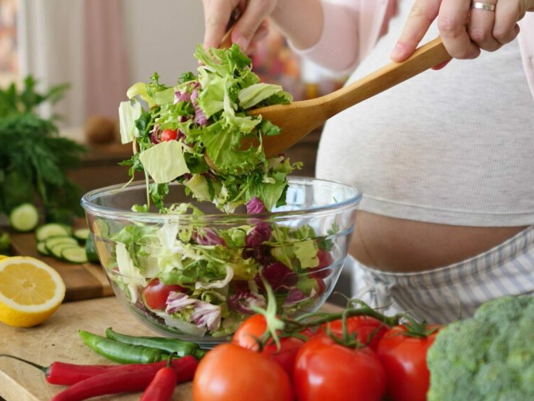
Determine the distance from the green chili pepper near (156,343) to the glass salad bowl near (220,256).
3.7 inches
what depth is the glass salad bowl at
34.1 inches
